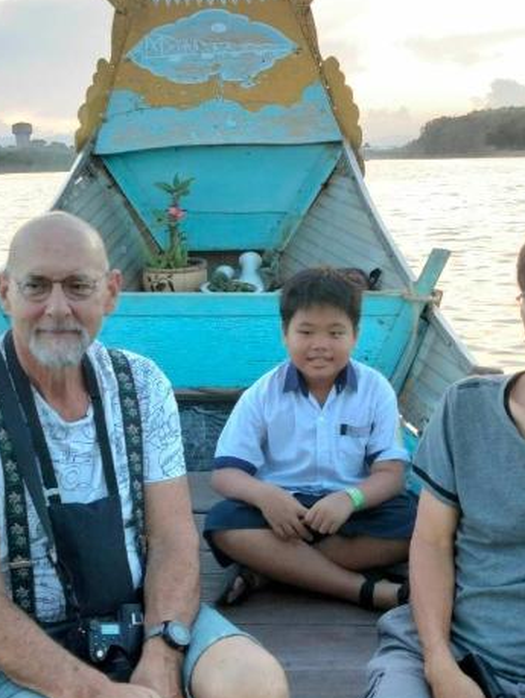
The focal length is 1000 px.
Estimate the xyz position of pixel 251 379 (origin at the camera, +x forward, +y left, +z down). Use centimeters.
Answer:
(402, 4, 12)

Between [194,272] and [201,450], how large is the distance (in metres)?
1.62

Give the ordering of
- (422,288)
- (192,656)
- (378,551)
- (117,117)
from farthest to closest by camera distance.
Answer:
1. (117,117)
2. (422,288)
3. (378,551)
4. (192,656)

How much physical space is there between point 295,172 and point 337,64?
0.72 m

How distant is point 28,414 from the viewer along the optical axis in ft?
6.08

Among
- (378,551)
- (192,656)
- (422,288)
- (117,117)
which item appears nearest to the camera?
(192,656)

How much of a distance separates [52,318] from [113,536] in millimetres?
418

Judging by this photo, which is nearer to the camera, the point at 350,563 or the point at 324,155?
the point at 350,563

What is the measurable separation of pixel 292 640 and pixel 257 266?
374cm

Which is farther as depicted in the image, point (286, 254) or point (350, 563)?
point (286, 254)

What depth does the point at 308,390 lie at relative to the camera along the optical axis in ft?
9.11

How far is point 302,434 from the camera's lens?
2.76 m

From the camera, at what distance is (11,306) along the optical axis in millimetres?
1887

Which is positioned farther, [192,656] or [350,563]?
[350,563]

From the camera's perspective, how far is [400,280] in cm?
494

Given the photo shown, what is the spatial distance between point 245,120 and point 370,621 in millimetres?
4135

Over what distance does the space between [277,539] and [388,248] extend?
2.72 metres

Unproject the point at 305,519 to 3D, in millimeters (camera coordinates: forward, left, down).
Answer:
(2571, -109, 432)

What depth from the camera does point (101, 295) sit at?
1913mm

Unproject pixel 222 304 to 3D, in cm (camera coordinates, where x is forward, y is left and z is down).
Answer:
(394, 16, -18)

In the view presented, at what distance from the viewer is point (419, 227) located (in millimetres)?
21993

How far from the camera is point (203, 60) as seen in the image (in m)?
6.16

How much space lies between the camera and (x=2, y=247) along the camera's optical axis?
20076 mm
